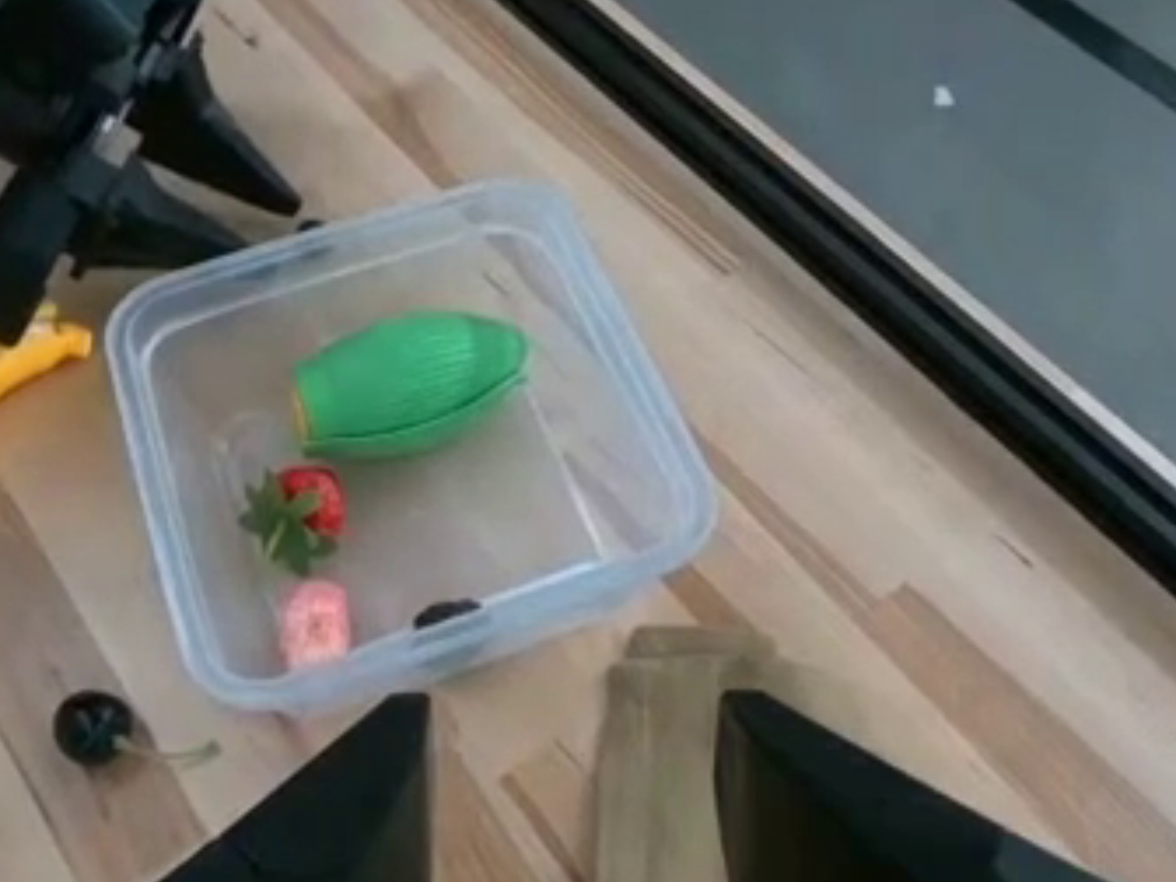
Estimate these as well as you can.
Query: Can you estimate how wide the strawberry at (299, 512) actually is?
Result: 37 mm
Query: how far away is the strawberry at (299, 512) from the camera in this shot
Result: 394 mm
